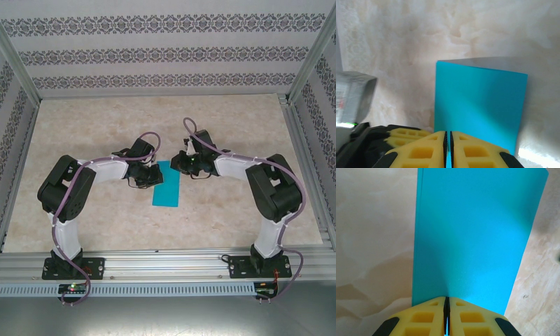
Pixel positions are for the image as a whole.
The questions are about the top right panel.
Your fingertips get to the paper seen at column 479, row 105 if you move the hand 3 cm to the right, 1 cm up and 3 cm forward.
